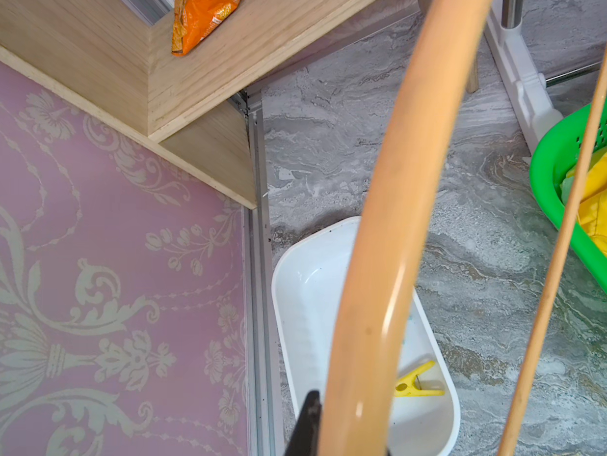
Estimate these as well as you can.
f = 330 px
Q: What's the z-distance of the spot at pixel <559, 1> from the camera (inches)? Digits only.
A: 16.7
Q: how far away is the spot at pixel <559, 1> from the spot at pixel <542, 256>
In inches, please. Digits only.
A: 13.9
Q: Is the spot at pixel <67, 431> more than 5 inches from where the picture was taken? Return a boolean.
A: true
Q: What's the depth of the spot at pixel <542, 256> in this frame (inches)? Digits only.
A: 13.6
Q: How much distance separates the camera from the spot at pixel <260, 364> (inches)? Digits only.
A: 19.5
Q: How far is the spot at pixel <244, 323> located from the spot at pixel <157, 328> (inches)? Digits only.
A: 6.4
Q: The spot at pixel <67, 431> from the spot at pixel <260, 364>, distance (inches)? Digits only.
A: 9.2
